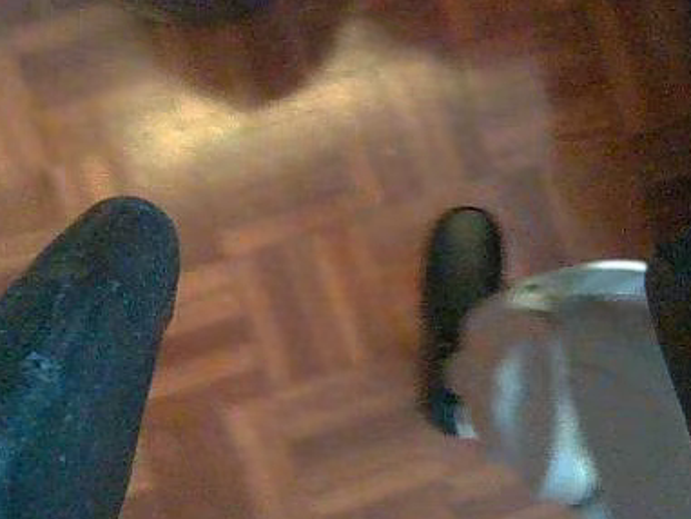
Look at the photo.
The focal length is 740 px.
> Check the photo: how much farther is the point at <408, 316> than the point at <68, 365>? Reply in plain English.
With the point at <68, 365> set to zero depth, the point at <408, 316> sits at 56.8 centimeters.
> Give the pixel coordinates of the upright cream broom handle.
This image doesn't seem to have an upright cream broom handle in it.
